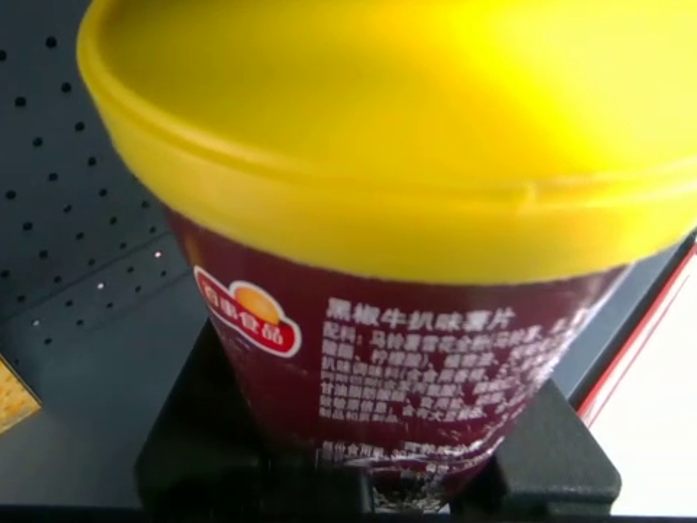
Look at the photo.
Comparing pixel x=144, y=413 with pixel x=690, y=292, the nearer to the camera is pixel x=144, y=413.
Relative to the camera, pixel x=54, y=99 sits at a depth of 24.8 centimeters.
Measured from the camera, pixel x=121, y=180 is 31.1 centimeters away.
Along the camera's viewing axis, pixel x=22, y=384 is 29.3 centimeters out.
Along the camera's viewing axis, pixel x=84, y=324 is 35.5 centimeters out.
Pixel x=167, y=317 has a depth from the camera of 38.0 centimeters.
